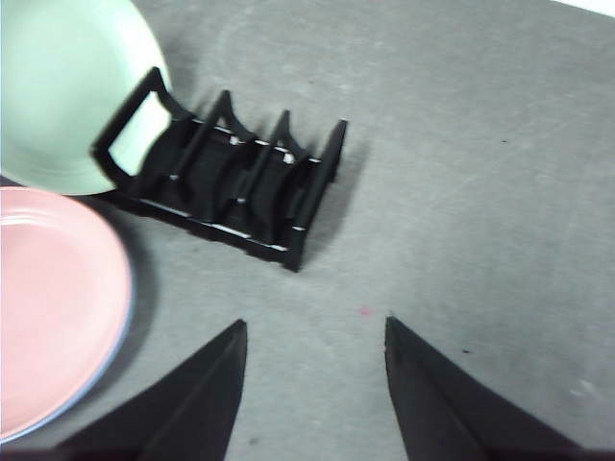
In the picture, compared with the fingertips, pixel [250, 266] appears higher.
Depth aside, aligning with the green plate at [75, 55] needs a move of 21.3 cm to the left and 7.7 cm up.
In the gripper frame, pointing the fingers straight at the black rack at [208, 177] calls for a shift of 10.0 cm to the left and 2.9 cm down.
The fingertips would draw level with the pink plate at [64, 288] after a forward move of 21.2 cm.
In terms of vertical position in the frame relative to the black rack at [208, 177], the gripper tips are further down.
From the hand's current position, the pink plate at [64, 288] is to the left.
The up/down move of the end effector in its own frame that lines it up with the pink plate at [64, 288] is 10.3 cm down.
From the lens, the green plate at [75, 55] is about 38.7 cm away.
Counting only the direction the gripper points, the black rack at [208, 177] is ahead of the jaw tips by 29.1 cm.
